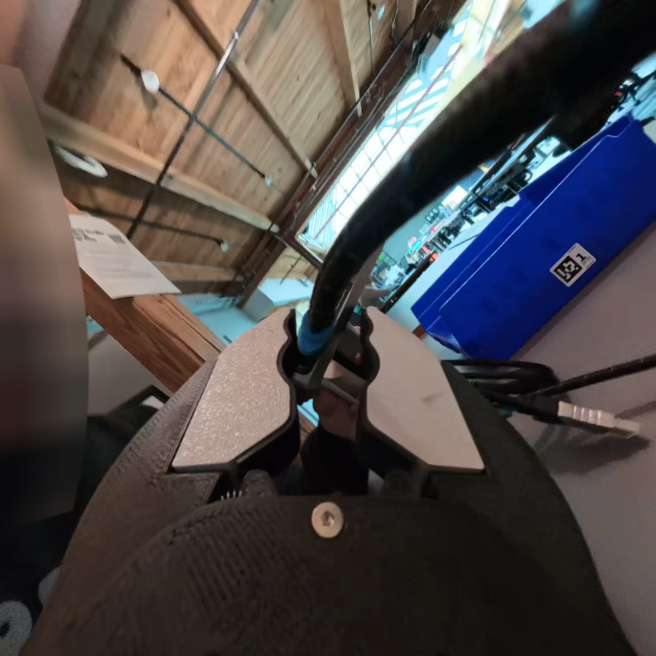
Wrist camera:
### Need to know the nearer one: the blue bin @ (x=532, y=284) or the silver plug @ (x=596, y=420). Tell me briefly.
The silver plug, I think.

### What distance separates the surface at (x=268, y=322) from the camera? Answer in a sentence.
It's roughly 0.11 m from the lens.

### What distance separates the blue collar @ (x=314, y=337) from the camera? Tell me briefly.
0.11 m from the camera.

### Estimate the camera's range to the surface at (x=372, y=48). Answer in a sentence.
The depth is 4.23 m.

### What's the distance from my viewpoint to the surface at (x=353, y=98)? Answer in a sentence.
The surface at (x=353, y=98) sits about 4.40 m away.

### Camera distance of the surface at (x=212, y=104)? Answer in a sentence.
It's roughly 2.85 m from the lens.

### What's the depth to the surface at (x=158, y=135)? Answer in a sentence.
I'd say 2.64 m.

